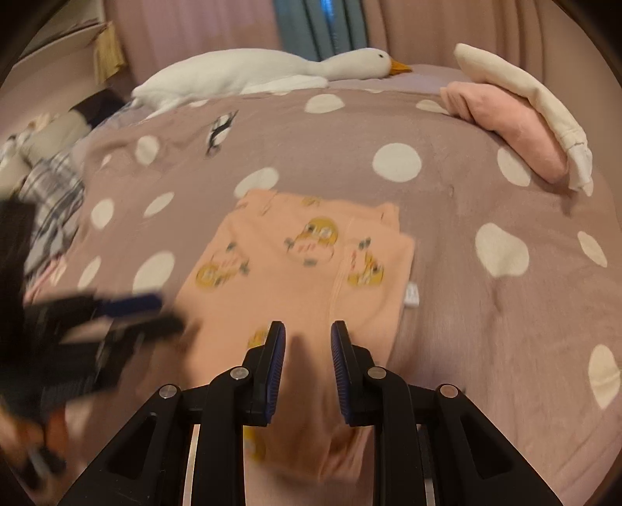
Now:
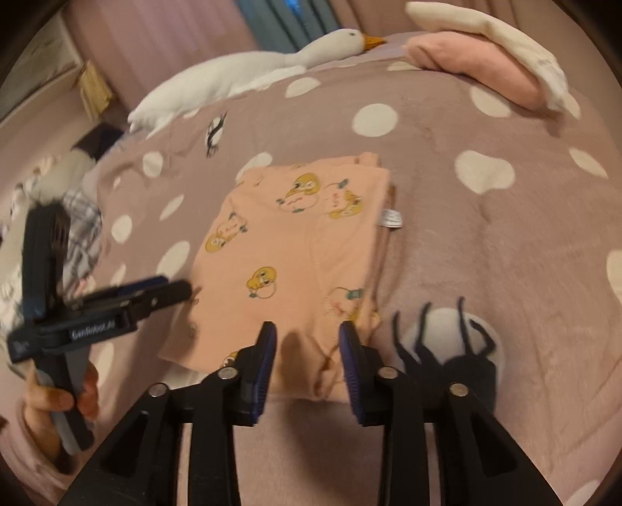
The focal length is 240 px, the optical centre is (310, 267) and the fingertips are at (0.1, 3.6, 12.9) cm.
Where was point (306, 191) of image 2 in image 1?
[321, 240]
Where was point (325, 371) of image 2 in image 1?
[331, 454]
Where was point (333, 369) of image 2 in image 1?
[339, 454]
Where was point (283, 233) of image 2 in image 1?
[292, 289]
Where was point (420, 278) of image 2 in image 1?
[431, 367]
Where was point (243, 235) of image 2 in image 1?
[244, 278]
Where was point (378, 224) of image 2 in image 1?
[401, 306]
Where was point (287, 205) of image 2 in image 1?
[297, 252]
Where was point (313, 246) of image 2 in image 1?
[328, 315]
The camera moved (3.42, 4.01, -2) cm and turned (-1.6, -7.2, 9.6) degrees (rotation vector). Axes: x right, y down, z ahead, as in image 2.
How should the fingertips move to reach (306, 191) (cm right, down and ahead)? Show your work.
Match in image 1: (321, 240)
Lens distortion: small
Without the rotation = (321, 240) rotated by (1.6, 7.2, -9.6) degrees = (346, 229)
Shift in x = 346 - 306 = 40 px
Pixels from centre = 346 - 310 = 36 px
Depth = (focal length * move right - pixels from centre * move ahead) / shift = (240 * 3.42 - 36 * (-2)) / 40 = (820.8 - (-72)) / 40 = 892.8 / 40 = 22.3 cm
Right of the camera: about -0.4 cm
Down from the camera: about -7.3 cm
From the fingertips = (right, down, depth) - fingertips = (-0.4, -7.3, 22.3) - (0.1, 3.6, 12.9) = (-0.5, -10.9, 9.4) cm
Between the fingers? no
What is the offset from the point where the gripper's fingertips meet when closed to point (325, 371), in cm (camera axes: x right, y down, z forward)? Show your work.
Match in image 1: (331, 454)
Lens distortion: too large to triangulate
Depth by eye: about 12.2 cm
Right of the camera: about 0.8 cm
Down from the camera: about 5.7 cm
From the fingertips = (right, down, depth) - fingertips = (0.8, 5.7, 12.2) - (0.1, 3.6, 12.9) = (0.7, 2.1, -0.7) cm
Between the fingers? maybe
